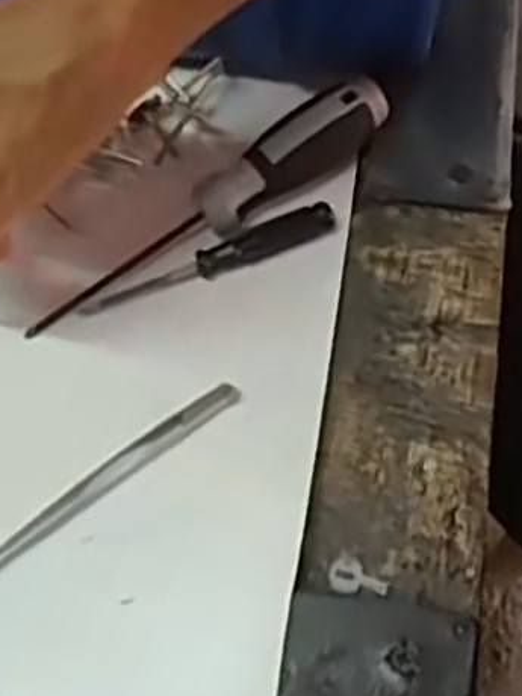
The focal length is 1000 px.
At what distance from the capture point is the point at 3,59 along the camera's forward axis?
264 millimetres

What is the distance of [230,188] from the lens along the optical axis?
344 millimetres

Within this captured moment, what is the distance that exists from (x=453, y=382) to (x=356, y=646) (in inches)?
3.62

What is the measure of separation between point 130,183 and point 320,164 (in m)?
0.072

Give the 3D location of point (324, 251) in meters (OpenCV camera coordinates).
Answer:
(0.022, -0.034, 0.352)

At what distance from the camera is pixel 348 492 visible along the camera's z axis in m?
0.314

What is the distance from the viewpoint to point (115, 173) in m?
0.372

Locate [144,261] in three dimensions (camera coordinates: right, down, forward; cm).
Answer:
(-4.1, -3.1, 35.2)

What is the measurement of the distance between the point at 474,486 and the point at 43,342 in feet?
0.490

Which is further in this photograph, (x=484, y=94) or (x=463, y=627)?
(x=484, y=94)

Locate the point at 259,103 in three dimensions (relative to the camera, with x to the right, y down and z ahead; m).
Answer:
(-0.001, -0.095, 0.385)

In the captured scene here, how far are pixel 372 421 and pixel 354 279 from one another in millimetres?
54

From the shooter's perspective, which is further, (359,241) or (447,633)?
(359,241)

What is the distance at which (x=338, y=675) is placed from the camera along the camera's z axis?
280 mm

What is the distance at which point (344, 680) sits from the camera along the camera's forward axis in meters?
0.279

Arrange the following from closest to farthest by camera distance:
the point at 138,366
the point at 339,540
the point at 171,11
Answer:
the point at 171,11
the point at 339,540
the point at 138,366

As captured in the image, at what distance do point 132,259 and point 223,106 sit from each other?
0.076m

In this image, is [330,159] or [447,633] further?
[330,159]

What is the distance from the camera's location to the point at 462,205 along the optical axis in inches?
14.02

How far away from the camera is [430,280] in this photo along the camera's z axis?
346 mm

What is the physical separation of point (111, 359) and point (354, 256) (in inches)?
3.63

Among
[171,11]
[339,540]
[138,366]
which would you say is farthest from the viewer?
[138,366]

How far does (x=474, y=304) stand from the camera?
34.1cm
